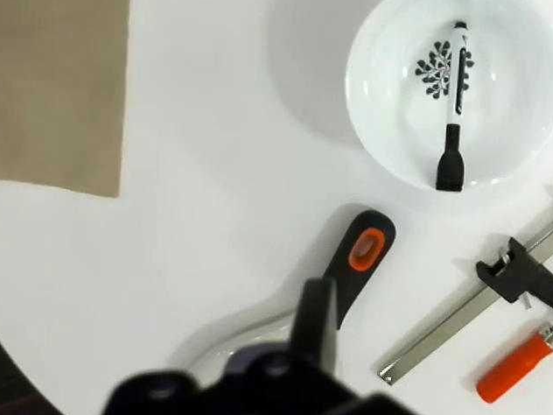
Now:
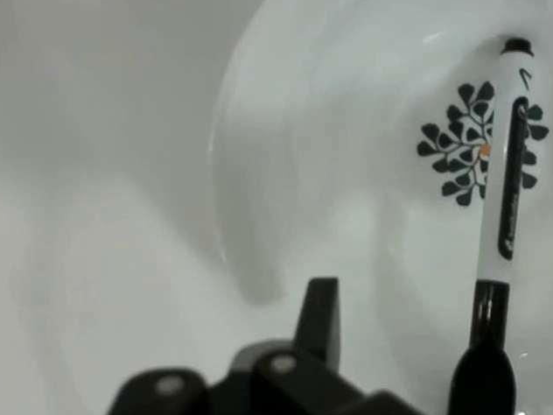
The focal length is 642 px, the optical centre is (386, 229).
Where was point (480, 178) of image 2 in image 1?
[443, 85]
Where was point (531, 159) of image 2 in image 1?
[467, 76]
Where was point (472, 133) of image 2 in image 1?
[440, 64]
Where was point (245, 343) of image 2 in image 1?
[320, 171]
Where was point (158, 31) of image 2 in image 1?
[288, 14]
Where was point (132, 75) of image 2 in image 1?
[274, 35]
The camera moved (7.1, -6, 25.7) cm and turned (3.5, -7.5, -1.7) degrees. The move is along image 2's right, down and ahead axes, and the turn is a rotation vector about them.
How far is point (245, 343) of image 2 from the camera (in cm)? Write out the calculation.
Match in image 1: (320, 171)
Lens distortion: small
With the camera's turn undone = (320, 171) rotated by (-3.5, 7.5, 1.7) degrees = (406, 210)
Parallax in x = 406 - 245 = 161 px
Pixels from centre = 406 - 386 = 20 px
Depth = (focal length * move right - pixels from centre * move ahead) / parallax = (642 * 7.1 - 20 * 25.7) / 161 = (4558.2 - 514) / 161 = 4044.2 / 161 = 25.1 cm
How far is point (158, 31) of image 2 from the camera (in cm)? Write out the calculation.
Match in image 1: (288, 14)
Lens distortion: small
With the camera's turn undone = (288, 14) rotated by (-3.5, 7.5, 1.7) degrees = (379, 57)
Parallax in x = 379 - 158 = 221 px
Pixels from centre = 379 - 386 = -7 px
Depth = (focal length * move right - pixels from centre * move ahead) / parallax = (642 * 7.1 - (-7) * 25.7) / 221 = (4558.2 - (-179.9)) / 221 = 4738.1 / 221 = 21.4 cm
